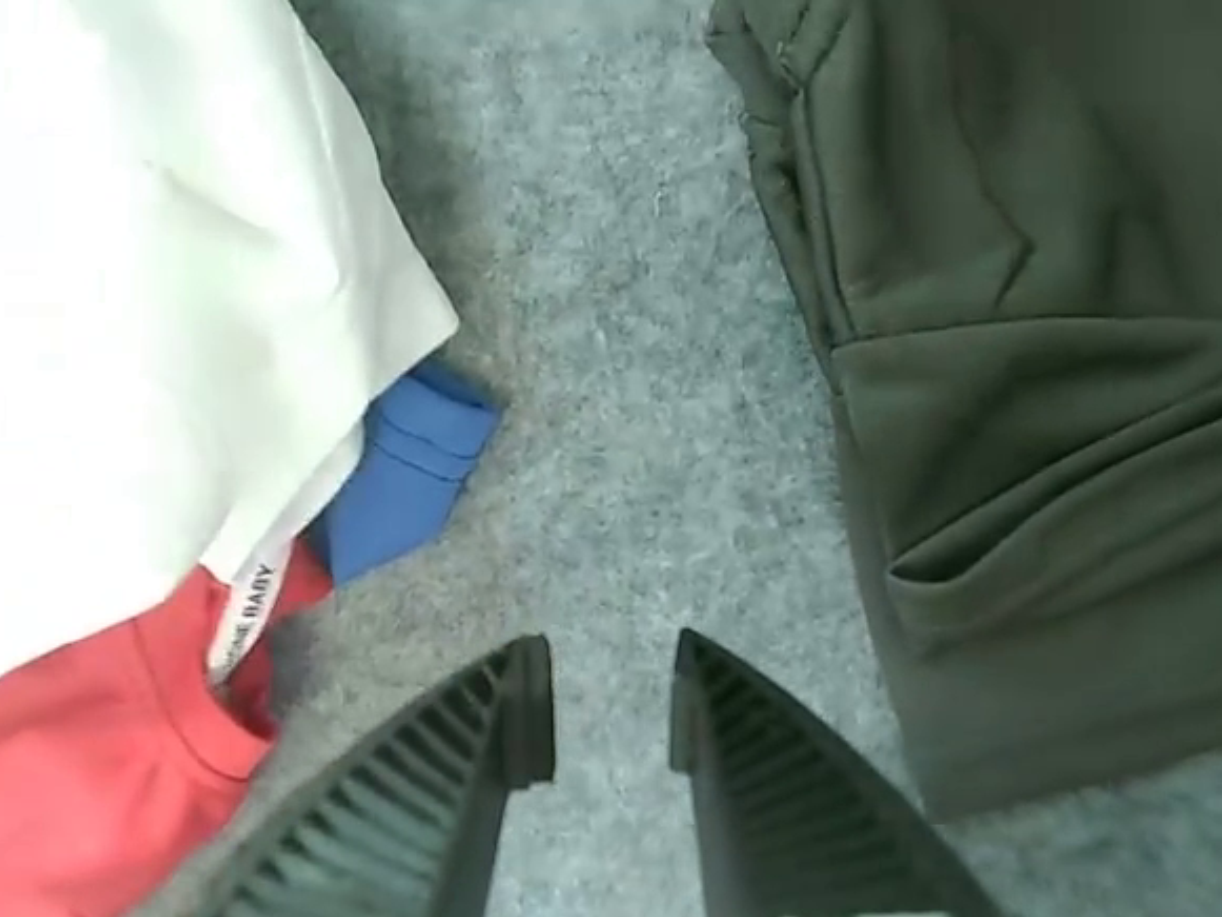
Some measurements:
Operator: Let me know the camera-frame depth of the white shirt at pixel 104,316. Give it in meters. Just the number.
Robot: 0.148
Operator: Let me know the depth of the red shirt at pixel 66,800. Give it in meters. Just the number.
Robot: 0.209
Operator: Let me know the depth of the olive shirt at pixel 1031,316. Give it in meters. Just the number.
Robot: 0.198
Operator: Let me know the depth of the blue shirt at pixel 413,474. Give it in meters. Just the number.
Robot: 0.207
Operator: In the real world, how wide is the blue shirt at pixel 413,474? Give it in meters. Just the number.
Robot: 0.022
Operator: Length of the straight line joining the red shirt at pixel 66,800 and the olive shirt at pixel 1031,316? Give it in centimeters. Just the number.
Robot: 23.1
